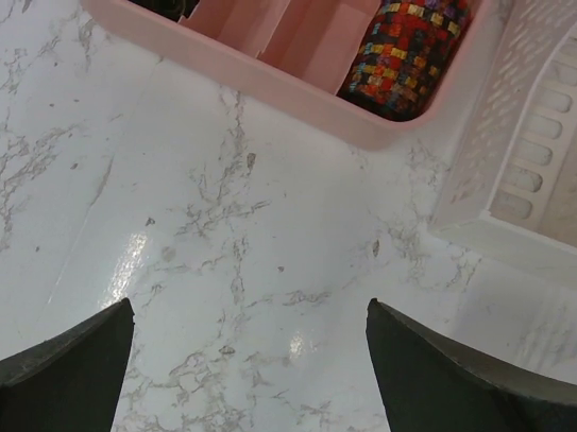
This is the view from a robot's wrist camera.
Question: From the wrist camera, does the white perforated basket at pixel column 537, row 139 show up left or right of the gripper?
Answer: right

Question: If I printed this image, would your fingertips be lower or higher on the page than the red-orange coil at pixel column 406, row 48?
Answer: lower

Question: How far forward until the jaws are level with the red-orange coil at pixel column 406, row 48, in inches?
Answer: 7.0 in

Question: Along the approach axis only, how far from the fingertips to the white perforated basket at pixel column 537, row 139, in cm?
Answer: 21.2 cm

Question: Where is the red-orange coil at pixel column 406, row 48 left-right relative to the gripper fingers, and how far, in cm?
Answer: right: 9.7 cm

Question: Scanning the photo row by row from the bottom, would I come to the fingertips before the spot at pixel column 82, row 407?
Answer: no

